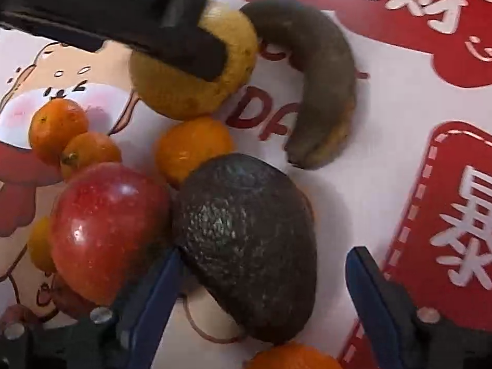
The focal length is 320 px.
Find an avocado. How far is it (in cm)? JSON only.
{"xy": [243, 231], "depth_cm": 10.9}
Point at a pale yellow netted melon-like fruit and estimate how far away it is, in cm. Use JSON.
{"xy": [177, 95], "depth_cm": 14.7}
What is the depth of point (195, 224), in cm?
11.2
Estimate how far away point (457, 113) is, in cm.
17.7
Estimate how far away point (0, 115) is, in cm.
22.7
